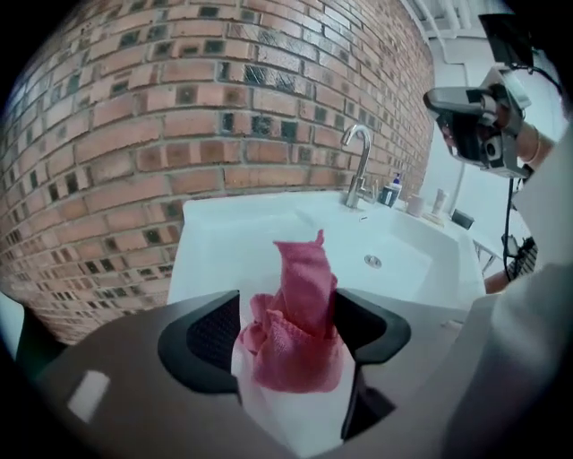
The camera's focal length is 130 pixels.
faucet in view - Yes.
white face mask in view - No.
point (167, 190) ↔ the basin drain at (372, 260) distance - 59.1 cm.
